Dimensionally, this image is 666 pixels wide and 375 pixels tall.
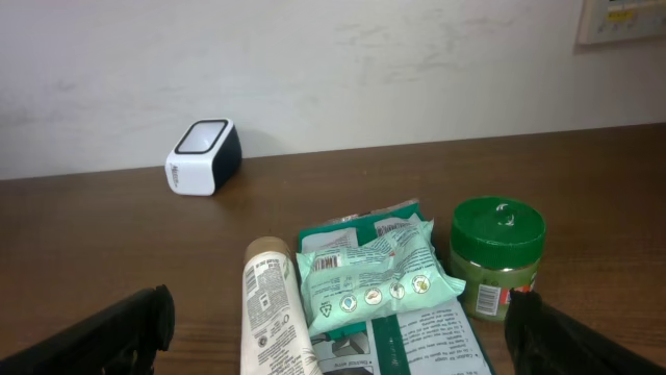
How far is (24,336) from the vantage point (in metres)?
0.330

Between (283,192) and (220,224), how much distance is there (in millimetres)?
108

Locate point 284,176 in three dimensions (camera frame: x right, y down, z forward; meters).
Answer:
(-0.076, -0.016, 0.570)

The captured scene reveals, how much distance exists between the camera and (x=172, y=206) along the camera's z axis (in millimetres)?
524

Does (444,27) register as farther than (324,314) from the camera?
Yes

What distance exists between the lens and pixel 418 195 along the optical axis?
463 mm

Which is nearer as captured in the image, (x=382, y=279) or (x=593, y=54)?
(x=382, y=279)

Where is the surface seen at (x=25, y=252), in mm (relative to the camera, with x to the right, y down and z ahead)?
(-423, 92, 464)

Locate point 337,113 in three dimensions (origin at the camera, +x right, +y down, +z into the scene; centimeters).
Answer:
(1.4, -13.1, 60.4)

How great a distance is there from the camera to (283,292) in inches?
10.64

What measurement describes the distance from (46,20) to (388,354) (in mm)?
729

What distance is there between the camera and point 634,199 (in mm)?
396

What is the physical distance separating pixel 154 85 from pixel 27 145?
328 millimetres

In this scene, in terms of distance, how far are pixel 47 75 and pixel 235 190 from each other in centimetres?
42.3

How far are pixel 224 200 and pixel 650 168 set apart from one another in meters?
0.603

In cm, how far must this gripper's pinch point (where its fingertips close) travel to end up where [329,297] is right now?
17.0

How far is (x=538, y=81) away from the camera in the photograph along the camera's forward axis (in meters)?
0.551

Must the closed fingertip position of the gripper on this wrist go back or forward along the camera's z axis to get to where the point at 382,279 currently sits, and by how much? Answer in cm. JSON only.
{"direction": "forward", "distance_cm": 15.8}

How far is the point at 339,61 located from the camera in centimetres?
56.1

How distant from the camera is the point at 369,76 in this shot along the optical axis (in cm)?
56.8

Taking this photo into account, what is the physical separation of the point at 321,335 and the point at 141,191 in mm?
478

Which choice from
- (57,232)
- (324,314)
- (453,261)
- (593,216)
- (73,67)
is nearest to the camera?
(324,314)

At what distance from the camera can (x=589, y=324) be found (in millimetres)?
265

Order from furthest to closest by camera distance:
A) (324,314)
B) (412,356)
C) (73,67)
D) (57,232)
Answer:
(73,67) → (57,232) → (324,314) → (412,356)

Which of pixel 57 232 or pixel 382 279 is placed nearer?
pixel 382 279

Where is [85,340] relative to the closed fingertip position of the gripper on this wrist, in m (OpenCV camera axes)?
(-0.048, -0.004, -0.029)

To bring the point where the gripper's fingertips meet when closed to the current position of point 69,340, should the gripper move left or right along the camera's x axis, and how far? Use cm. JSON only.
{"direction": "left", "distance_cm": 5.0}
